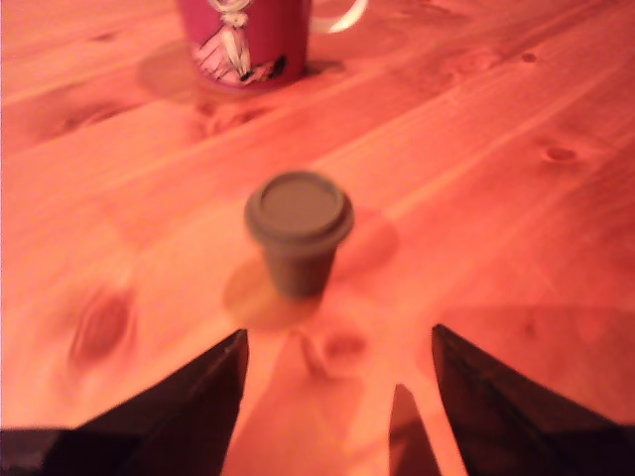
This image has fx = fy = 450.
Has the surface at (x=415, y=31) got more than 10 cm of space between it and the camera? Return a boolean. True
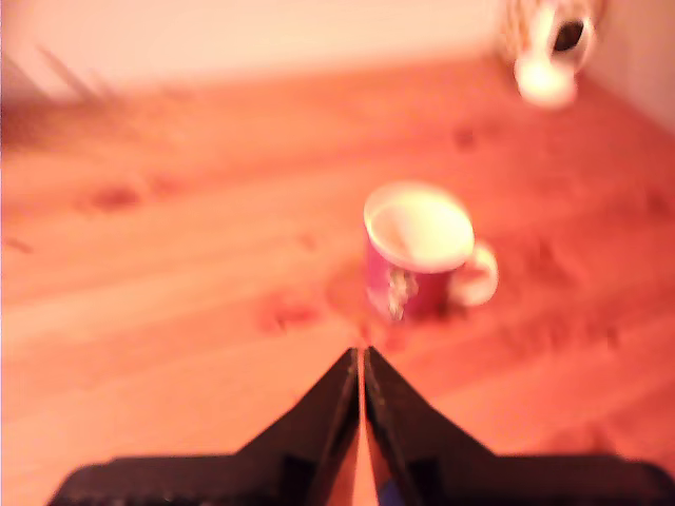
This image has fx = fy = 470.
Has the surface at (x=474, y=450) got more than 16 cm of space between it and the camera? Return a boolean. False
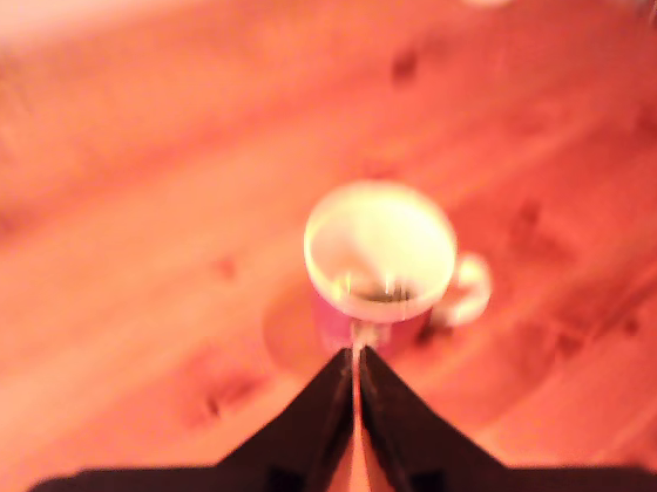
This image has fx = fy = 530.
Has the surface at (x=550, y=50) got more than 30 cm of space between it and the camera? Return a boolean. True
